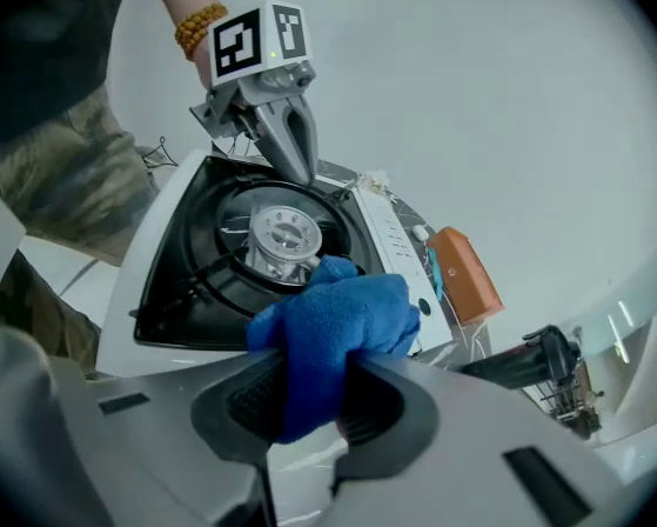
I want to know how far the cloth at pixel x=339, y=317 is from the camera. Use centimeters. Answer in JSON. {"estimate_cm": 7.0}
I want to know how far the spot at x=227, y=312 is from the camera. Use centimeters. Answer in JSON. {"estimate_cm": 10.2}
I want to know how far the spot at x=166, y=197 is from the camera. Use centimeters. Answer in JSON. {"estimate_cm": 11.8}
